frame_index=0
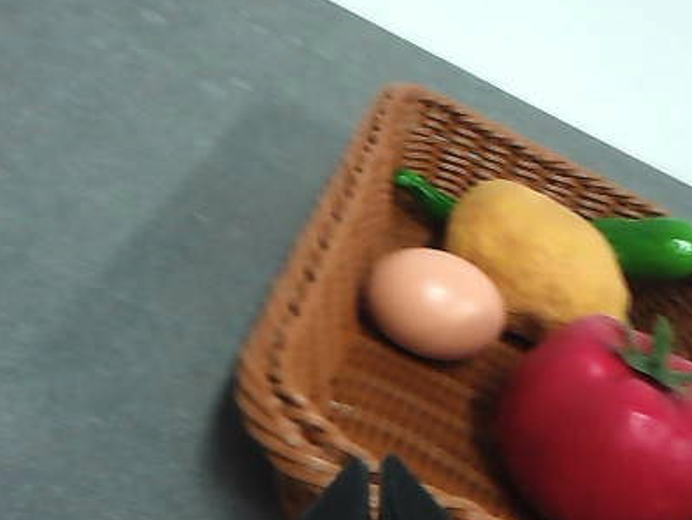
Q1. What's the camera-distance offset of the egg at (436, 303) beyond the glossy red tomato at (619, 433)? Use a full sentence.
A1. The egg at (436, 303) is farther from the camera than the glossy red tomato at (619, 433) by 2.5 inches.

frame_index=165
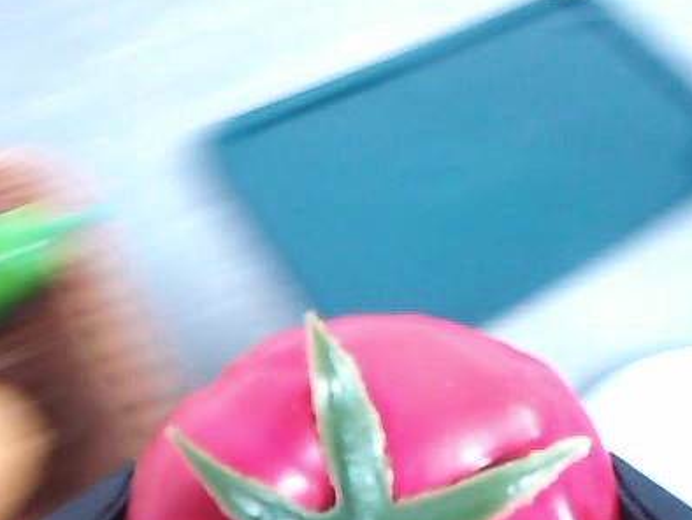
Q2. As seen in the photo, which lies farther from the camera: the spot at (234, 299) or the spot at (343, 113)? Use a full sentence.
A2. Of the spot at (234, 299) and the spot at (343, 113), the more remote from the camera is the spot at (343, 113).

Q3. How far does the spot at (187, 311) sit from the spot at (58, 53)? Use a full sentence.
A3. The Euclidean distance from the spot at (58, 53) to the spot at (187, 311) measures 7.1 inches.

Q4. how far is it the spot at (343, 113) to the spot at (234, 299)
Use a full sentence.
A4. The vector from the spot at (343, 113) to the spot at (234, 299) has a length of 5.1 inches.

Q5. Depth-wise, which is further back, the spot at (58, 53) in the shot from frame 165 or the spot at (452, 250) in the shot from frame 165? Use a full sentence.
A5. From the camera's viewpoint, the farther of the spot at (58, 53) in the shot from frame 165 and the spot at (452, 250) in the shot from frame 165 is the spot at (58, 53) in the shot from frame 165.

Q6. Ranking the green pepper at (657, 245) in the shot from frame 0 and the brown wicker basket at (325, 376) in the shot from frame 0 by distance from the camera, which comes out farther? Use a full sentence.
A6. Of the green pepper at (657, 245) in the shot from frame 0 and the brown wicker basket at (325, 376) in the shot from frame 0, the more distant from the viewpoint is the green pepper.

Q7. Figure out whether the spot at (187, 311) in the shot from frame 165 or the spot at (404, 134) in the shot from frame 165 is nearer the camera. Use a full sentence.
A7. Measured from the camera, the closer of the spot at (404, 134) in the shot from frame 165 and the spot at (187, 311) in the shot from frame 165 is the spot at (187, 311) in the shot from frame 165.

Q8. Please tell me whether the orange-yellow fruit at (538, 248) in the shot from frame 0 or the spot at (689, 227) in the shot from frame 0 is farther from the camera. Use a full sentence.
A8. Measured from the camera, the farther of the orange-yellow fruit at (538, 248) in the shot from frame 0 and the spot at (689, 227) in the shot from frame 0 is the spot at (689, 227) in the shot from frame 0.

